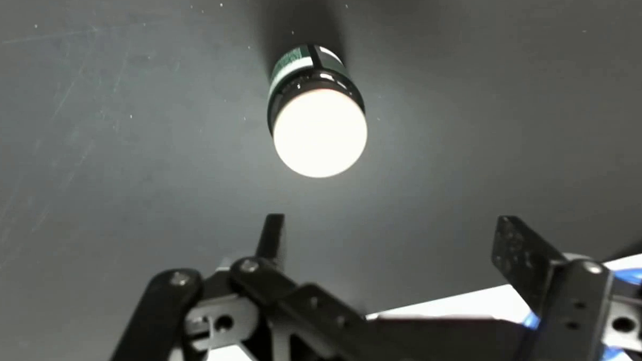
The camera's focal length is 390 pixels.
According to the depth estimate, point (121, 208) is 36.9 centimetres from the camera.
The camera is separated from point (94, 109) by 32.1 centimetres.
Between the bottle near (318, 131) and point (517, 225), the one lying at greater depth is the bottle near (318, 131).
